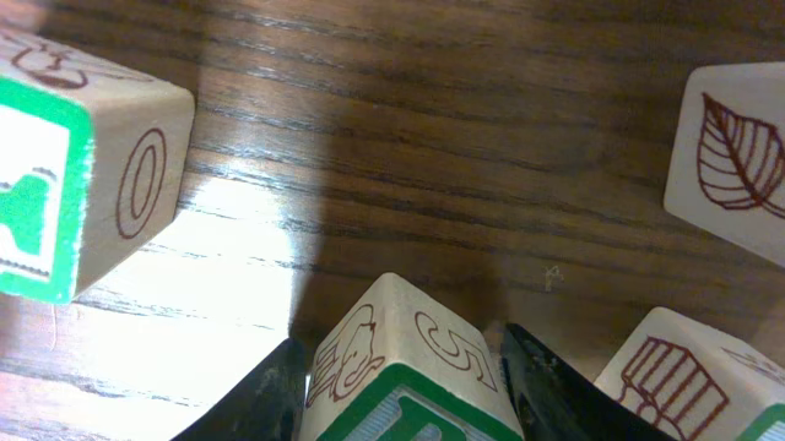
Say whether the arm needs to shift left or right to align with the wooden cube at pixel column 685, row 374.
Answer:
right
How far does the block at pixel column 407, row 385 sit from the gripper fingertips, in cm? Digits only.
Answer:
2.7
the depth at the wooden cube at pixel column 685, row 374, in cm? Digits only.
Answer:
8.2
